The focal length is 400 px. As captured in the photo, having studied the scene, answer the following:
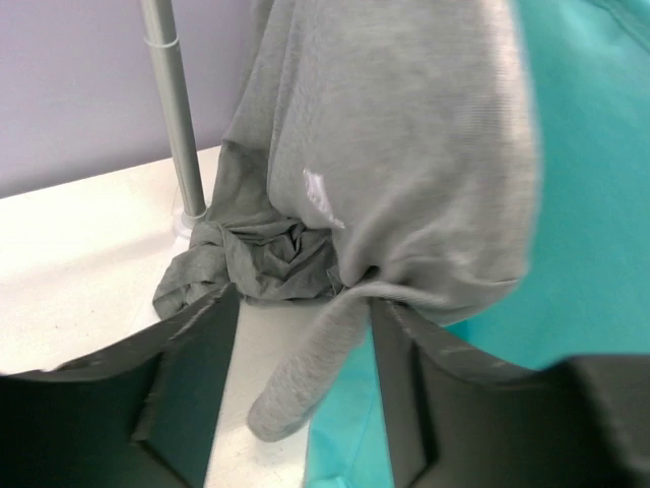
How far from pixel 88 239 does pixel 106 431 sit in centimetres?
48.9

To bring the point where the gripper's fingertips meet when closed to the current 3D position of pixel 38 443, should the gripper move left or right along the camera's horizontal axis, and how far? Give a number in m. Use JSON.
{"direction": "left", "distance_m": 0.030}

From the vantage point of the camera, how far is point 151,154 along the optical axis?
22.05 inches

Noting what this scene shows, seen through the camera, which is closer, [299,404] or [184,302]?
[299,404]

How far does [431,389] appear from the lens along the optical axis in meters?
0.07

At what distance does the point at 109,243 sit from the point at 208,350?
431 millimetres

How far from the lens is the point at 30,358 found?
402 mm

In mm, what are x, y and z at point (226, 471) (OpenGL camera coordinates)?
(-84, -207, -367)

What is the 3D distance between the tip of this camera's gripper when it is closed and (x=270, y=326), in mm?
308

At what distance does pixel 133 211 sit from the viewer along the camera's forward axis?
1.668 feet

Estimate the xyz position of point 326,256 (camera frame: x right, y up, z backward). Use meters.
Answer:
(0.011, -0.010, -0.471)

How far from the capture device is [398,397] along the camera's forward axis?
95 mm

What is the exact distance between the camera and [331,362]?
147 mm

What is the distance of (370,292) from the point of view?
0.413 ft

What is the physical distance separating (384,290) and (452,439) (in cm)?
6.6

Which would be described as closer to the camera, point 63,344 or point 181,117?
point 181,117

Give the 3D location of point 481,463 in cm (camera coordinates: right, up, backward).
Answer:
(2.3, -3.0, -5.5)

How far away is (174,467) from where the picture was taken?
8.6 cm

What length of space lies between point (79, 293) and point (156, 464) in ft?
1.42

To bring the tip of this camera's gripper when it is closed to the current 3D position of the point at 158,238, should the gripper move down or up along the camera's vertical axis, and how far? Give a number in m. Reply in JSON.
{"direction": "up", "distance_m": 0.029}

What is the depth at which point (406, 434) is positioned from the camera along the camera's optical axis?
0.09m

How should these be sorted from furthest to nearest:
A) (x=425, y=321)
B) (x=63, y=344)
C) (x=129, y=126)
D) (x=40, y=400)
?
(x=129, y=126) → (x=63, y=344) → (x=425, y=321) → (x=40, y=400)

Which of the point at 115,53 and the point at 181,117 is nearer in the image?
the point at 181,117

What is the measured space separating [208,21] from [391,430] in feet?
1.59

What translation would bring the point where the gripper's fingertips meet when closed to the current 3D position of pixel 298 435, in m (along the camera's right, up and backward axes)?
(-0.013, -0.166, -0.237)

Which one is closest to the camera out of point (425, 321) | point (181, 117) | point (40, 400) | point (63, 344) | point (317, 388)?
point (40, 400)

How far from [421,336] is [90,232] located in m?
0.50
